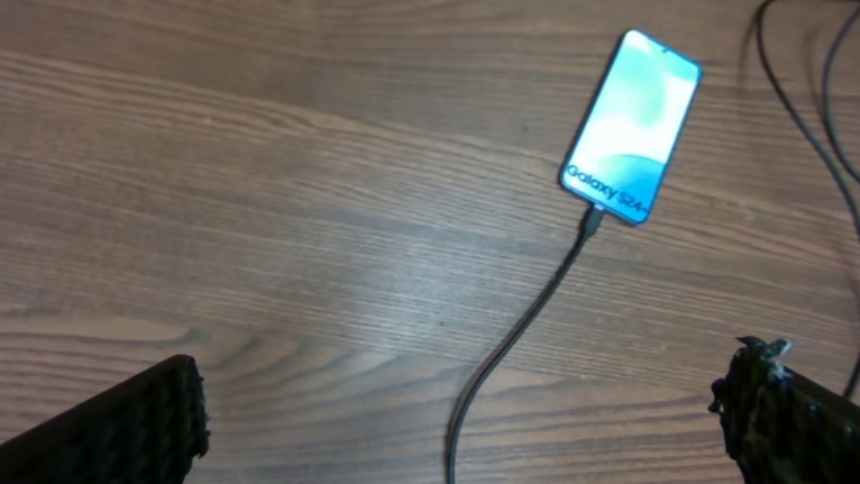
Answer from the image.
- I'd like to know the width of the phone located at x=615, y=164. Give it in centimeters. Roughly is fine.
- 8 cm
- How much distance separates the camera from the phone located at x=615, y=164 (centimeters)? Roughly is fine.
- 39 cm
